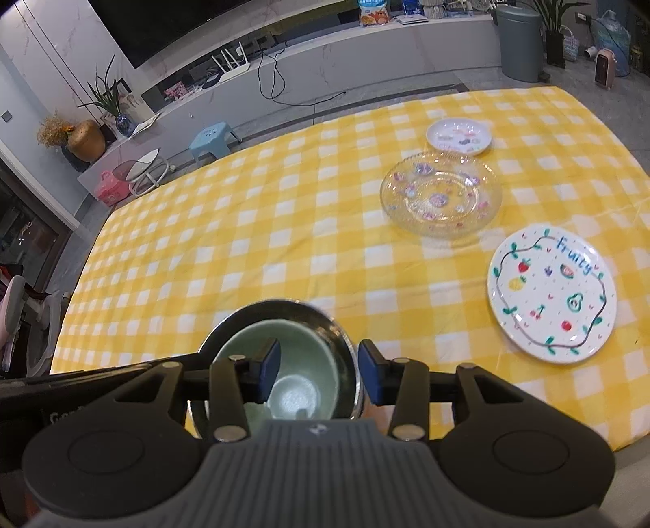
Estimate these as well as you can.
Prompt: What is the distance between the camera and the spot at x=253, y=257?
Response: 39.0 centimetres.

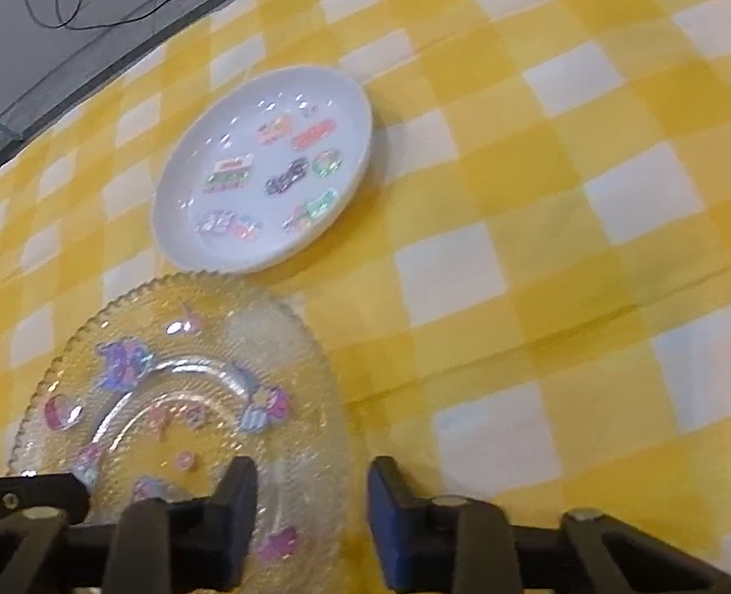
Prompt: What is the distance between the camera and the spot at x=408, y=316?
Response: 18.5 centimetres.

